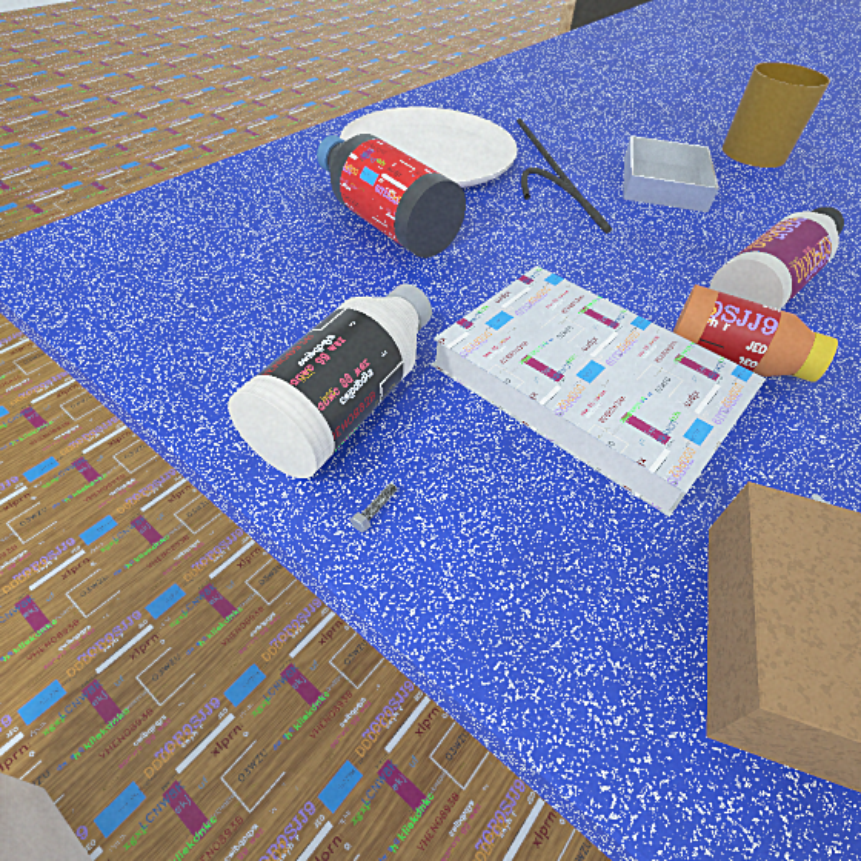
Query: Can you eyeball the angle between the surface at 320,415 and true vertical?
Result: 37 degrees
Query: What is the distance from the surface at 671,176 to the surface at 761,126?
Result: 11 centimetres
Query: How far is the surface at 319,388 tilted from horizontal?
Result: 31 degrees
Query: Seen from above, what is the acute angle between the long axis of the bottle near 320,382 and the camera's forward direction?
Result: 27 degrees
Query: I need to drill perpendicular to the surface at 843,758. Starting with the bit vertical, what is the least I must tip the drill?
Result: 90 degrees
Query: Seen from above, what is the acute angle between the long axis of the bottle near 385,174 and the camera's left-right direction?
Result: 49 degrees
